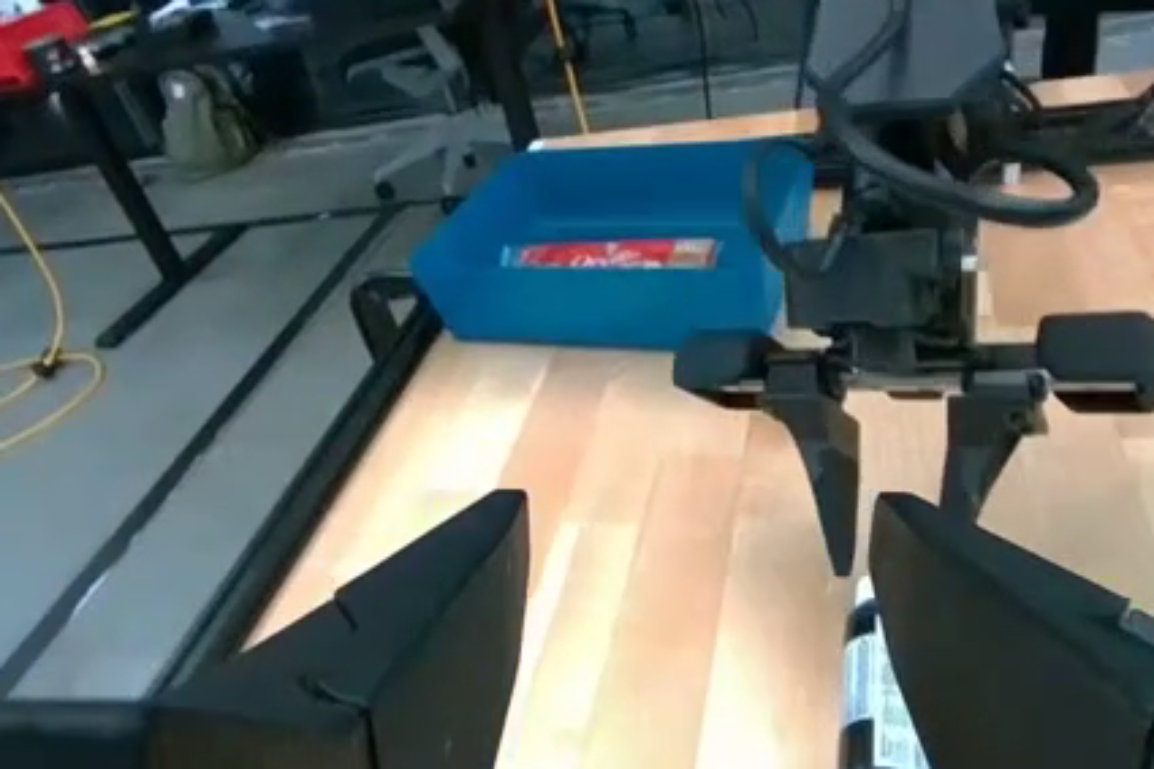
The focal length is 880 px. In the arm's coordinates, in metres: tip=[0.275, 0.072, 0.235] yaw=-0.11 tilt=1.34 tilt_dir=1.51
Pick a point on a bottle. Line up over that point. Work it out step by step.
Bottle: at (883, 729)
Where the gripper would land: below the picture
Error right in the picture: about 0.044 m
Error up in the picture: about 0.111 m
Picture right, in the arm's axes = (cos(yaw), sin(yaw)) = (cos(-0.11), sin(-0.11)) = (0.994, -0.110)
Picture up, in the arm's axes = (-sin(yaw), cos(yaw)) = (0.110, 0.994)
Move = error right * picture right + error up * picture up = 0.044 * (0.994, -0.110) + 0.111 * (0.110, 0.994) = (0.056, 0.105) m
Target = tip + move = (0.275, 0.072) + (0.056, 0.105) = (0.331, 0.177) m
Length of the move = sqrt(0.056^2 + 0.105^2) = 0.119 m
Lined up to begin with (within 0.02 m)? 0.119 >= 0.02, so no
